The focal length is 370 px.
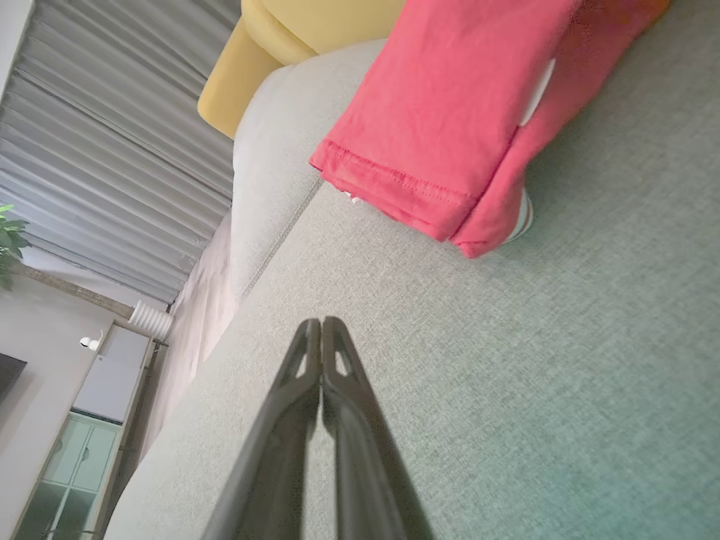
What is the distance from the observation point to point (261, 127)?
1232 mm

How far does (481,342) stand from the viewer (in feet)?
0.529

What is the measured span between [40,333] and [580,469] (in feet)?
11.924

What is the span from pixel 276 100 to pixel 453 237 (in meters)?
1.229

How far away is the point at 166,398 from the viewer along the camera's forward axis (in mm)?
2182

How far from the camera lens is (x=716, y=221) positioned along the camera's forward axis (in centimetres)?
12.3

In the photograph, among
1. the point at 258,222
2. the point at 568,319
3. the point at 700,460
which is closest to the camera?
the point at 700,460

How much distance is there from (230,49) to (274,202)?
2367mm

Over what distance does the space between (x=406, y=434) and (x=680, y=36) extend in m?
0.200

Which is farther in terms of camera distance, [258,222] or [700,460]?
[258,222]

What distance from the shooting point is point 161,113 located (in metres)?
3.259

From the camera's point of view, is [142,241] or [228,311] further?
[142,241]

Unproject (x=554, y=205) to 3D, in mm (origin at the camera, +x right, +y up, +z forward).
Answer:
(81, 27, 167)

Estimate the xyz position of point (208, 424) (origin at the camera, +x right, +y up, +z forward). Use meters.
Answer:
(-0.144, -0.148, 0.329)

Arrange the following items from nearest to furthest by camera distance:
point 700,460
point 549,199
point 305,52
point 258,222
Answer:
point 700,460, point 549,199, point 258,222, point 305,52

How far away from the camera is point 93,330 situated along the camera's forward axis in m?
2.985

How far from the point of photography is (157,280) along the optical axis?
389.2 cm

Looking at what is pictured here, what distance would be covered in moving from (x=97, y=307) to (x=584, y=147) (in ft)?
13.197

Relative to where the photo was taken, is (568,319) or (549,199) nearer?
(568,319)

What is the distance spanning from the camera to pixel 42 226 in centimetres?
331.2

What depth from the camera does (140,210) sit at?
11.590ft

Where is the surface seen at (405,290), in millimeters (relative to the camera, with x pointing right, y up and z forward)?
(25, -12, 209)

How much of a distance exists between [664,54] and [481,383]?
153mm
